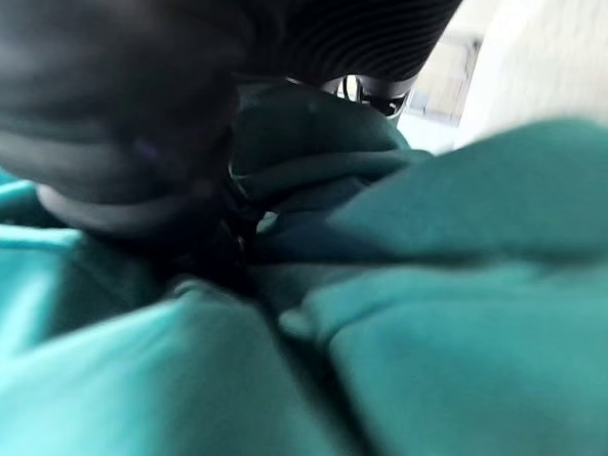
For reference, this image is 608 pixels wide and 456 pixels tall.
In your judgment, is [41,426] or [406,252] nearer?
[41,426]

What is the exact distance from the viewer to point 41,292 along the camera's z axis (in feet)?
0.142

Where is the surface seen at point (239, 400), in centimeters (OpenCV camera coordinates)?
(-0.8, 2.1, 3.8)

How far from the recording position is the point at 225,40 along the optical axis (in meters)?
0.046

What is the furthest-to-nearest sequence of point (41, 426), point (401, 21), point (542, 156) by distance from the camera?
point (401, 21) > point (542, 156) > point (41, 426)

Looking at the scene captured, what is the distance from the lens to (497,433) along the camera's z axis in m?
0.036

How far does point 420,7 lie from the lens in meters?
0.076

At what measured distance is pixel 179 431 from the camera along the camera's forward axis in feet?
0.108

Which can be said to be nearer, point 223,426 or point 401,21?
point 223,426

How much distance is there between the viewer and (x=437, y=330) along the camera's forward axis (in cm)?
4.4

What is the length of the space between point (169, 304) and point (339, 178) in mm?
52

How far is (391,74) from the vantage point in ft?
0.310

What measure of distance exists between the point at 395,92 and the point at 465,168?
0.065 meters

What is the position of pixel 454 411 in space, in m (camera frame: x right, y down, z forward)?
(0.017, 0.021, 0.038)

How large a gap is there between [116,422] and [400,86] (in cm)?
11.4

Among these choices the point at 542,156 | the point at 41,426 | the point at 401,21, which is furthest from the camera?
the point at 401,21

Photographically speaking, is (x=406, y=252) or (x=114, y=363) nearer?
(x=114, y=363)

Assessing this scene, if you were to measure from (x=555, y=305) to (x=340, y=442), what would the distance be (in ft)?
0.106

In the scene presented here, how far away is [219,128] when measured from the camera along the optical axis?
0.177 ft

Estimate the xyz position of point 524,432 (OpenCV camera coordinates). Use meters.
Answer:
(0.024, 0.022, 0.036)

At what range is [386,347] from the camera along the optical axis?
0.043m

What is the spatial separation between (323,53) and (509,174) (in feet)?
0.216

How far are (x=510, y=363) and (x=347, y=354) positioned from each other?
0.019 m
